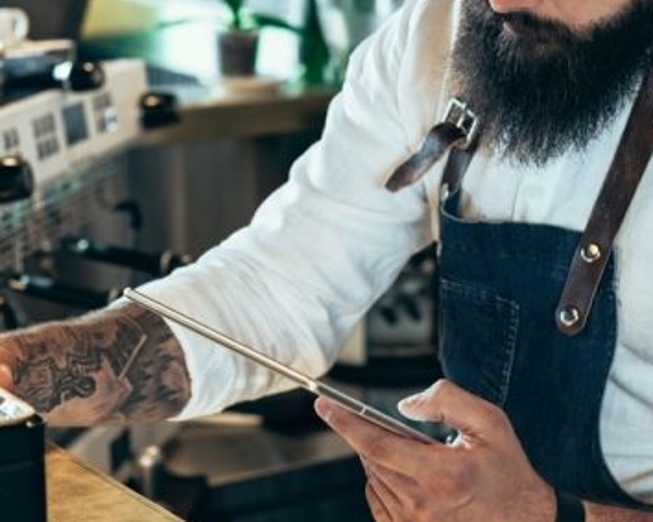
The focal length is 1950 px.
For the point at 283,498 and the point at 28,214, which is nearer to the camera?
the point at 28,214

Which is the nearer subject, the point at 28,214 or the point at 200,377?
the point at 200,377

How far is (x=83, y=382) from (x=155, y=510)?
0.30 meters

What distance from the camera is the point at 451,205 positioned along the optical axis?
1.88 meters

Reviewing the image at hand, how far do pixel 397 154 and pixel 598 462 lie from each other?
39 cm

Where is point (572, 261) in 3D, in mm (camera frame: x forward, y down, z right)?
(1751, 0, 222)

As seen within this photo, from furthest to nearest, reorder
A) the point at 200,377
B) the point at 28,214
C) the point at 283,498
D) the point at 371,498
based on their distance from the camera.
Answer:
1. the point at 283,498
2. the point at 28,214
3. the point at 200,377
4. the point at 371,498

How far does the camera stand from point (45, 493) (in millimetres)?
1352

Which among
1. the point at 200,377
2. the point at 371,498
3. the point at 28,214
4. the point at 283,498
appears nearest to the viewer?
the point at 371,498

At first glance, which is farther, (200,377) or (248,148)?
(248,148)

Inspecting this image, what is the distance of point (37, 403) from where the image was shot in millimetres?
1731

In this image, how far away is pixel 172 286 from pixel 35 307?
1089 millimetres

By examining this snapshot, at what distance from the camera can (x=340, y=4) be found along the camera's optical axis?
331 cm

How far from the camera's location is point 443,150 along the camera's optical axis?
185cm

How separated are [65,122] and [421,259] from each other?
90 cm

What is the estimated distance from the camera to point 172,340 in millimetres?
1842

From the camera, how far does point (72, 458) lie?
1625mm

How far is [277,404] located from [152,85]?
154cm

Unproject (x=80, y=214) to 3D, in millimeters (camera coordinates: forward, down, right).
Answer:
(2503, -59, -315)

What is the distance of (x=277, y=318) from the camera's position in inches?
75.1

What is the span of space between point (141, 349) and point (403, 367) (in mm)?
1309

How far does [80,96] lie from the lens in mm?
2458

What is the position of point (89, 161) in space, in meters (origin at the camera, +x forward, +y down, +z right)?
(2.52, -0.13, -0.31)
